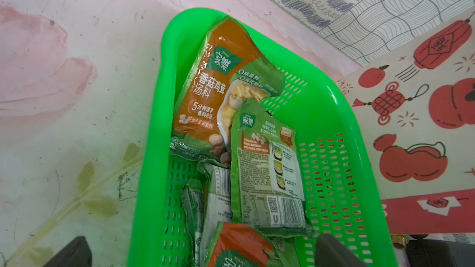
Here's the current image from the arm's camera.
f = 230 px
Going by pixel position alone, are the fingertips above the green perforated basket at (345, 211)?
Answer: No.
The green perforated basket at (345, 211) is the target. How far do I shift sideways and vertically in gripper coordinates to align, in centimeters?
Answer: It's 16.2 cm right and 12.3 cm down in the gripper's frame.
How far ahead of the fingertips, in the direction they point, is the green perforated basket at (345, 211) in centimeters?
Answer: About 12.9 cm, forward only.
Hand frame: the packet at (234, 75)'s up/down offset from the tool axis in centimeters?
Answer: The packet at (234, 75) is 0.4 cm up.
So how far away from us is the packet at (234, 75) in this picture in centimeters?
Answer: About 27.3 cm.
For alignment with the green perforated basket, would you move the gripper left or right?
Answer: Should be right.
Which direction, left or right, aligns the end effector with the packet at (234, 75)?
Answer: My answer: right.
